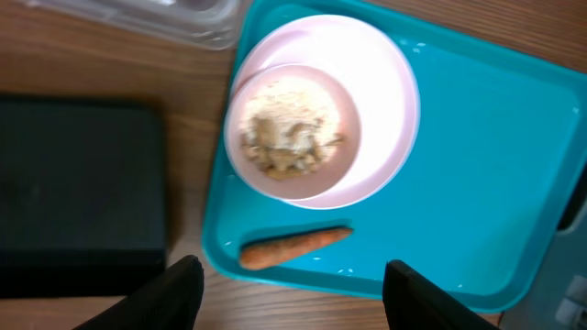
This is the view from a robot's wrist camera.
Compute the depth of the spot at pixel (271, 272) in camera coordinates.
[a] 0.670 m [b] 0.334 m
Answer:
[b]
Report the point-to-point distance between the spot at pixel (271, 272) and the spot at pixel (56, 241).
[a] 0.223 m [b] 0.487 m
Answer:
[a]
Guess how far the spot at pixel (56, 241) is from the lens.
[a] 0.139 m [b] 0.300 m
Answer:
[b]
